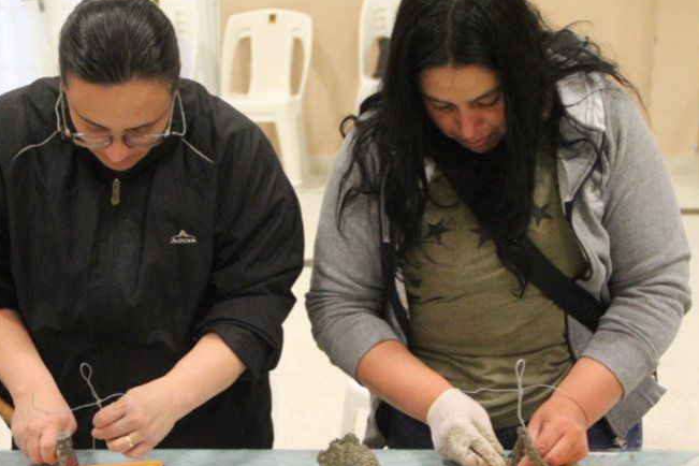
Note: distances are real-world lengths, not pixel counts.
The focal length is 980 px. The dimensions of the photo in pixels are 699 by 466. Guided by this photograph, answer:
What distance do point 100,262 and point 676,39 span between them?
4746 millimetres

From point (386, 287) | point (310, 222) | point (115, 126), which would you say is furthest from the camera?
point (310, 222)

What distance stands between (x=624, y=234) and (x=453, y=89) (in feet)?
1.17

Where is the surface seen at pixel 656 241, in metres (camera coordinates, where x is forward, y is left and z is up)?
(1.47, -0.46, -0.01)

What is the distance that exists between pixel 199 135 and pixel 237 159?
66mm

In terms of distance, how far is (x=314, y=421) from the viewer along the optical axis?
287 centimetres

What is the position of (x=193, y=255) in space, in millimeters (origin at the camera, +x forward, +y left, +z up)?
(1441, 230, -33)

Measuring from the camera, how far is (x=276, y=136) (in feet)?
19.4

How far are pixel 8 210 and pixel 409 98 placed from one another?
0.61 metres

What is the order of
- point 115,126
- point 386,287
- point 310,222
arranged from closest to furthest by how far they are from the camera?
point 115,126
point 386,287
point 310,222

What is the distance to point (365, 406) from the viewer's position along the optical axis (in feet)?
7.18

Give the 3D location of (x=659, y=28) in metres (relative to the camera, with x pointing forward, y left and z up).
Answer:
(5.49, -1.73, 1.14)

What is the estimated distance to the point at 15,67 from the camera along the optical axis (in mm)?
5964

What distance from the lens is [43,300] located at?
145 cm

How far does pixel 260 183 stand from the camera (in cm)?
145

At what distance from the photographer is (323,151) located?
19.5ft

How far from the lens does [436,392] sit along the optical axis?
1.43m

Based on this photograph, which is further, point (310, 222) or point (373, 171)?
point (310, 222)

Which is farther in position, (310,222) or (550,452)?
(310,222)

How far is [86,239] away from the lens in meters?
1.41

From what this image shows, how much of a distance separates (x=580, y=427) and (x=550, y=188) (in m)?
0.37

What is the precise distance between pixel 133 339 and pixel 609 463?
713 millimetres
